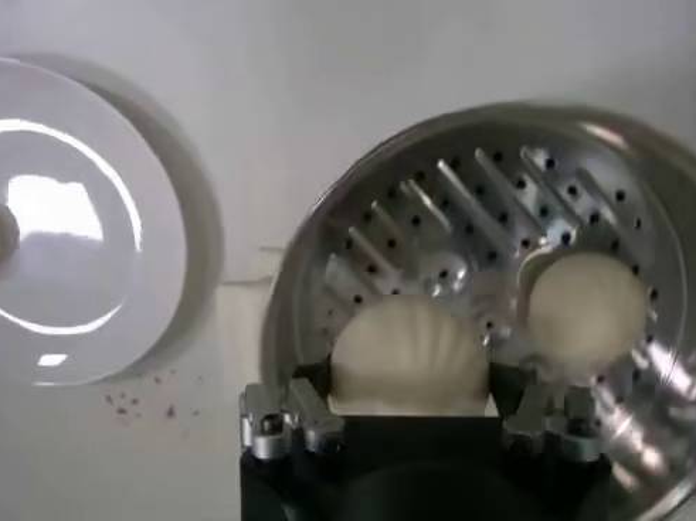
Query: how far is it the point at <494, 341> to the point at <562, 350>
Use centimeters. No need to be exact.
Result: Approximately 5 centimeters.
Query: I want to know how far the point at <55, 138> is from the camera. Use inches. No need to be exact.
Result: Depth: 18 inches.
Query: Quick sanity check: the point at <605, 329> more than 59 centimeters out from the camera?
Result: no
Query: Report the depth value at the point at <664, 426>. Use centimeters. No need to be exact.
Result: Roughly 31 centimeters.
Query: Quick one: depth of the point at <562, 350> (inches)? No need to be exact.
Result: Estimated at 12 inches.
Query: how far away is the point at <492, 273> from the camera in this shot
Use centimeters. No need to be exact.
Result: It's roughly 32 centimeters from the lens.
